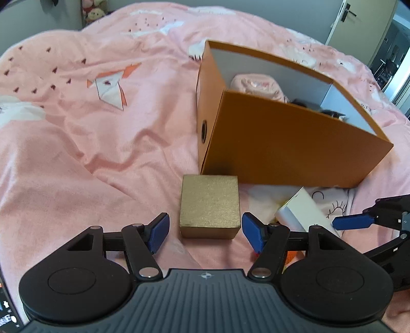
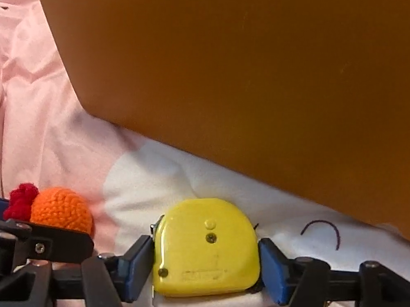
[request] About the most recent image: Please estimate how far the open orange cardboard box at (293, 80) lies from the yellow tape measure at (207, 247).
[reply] A straight line from the open orange cardboard box at (293, 80) to the yellow tape measure at (207, 247) would be 7.7 cm long.
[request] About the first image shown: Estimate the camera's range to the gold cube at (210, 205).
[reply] The depth at the gold cube at (210, 205) is 18.8 cm.
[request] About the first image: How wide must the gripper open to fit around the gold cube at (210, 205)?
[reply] The physical width of the gold cube at (210, 205) comes out to 5.9 cm.
